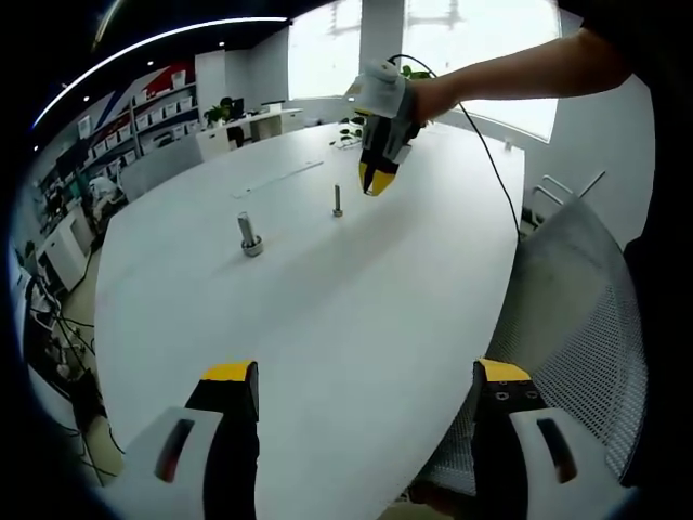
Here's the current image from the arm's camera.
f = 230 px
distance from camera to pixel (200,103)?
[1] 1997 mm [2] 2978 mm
2
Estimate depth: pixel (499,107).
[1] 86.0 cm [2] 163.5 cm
2
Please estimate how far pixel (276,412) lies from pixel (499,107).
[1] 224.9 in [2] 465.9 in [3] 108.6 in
3
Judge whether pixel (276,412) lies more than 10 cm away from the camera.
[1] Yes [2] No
1
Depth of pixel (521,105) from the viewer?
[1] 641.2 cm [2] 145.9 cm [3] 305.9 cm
2
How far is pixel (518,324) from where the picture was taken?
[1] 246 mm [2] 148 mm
1
